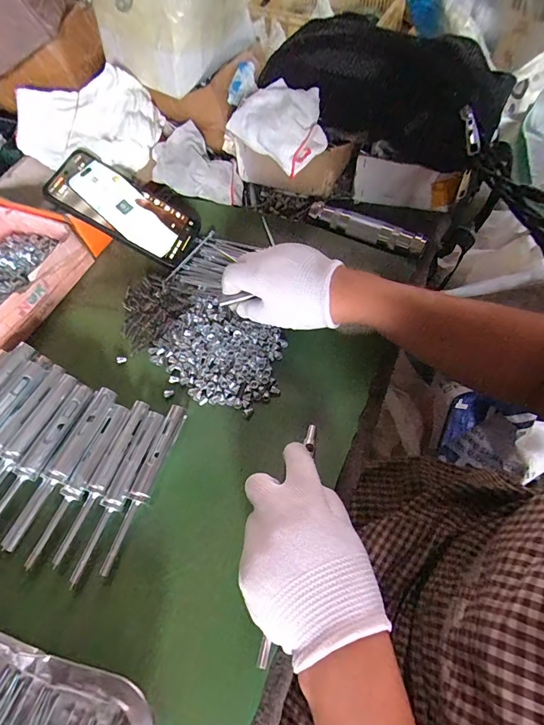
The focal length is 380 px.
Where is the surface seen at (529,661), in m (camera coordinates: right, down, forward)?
(0.138, 0.160, 0.205)

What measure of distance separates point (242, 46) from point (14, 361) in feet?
1.442

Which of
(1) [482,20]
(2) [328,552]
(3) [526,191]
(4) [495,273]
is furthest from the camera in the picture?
(1) [482,20]

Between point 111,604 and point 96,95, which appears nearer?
point 111,604

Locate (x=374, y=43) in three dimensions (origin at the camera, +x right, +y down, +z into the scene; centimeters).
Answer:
(9.7, -30.2, 36.2)

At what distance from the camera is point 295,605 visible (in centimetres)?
22.6

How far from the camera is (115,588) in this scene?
0.298 m

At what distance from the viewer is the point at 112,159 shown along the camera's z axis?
43.9cm

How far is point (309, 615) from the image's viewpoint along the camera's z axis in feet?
0.728

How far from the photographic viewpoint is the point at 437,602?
0.346m

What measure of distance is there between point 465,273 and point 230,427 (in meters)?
0.494

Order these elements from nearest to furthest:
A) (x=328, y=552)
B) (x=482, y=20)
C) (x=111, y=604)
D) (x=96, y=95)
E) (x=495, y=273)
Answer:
(x=328, y=552) < (x=111, y=604) < (x=96, y=95) < (x=495, y=273) < (x=482, y=20)

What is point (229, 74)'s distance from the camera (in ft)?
1.463

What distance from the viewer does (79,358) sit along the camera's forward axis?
400 mm

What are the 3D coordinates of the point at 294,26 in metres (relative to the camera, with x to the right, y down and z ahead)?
(0.060, -0.911, 1.036)

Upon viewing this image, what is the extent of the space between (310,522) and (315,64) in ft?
1.508

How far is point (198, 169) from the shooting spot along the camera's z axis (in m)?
0.459

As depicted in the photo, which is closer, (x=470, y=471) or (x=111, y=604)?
(x=111, y=604)

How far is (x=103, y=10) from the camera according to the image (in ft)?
1.326

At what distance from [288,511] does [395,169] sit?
1.273 ft

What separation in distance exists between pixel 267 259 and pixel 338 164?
191mm

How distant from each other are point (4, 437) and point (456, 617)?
0.393m

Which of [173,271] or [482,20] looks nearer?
[173,271]
